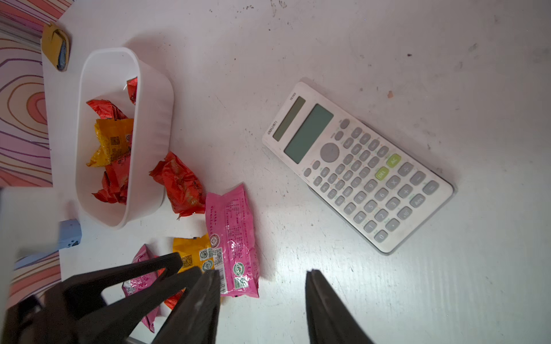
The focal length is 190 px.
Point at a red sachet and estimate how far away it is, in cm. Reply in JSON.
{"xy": [171, 173], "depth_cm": 27.3}
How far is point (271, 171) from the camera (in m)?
0.244
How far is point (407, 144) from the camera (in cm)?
18.3
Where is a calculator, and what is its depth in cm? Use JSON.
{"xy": [377, 187], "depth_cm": 18.2}
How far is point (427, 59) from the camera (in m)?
0.175
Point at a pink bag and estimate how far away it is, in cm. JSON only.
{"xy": [228, 214], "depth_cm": 23.7}
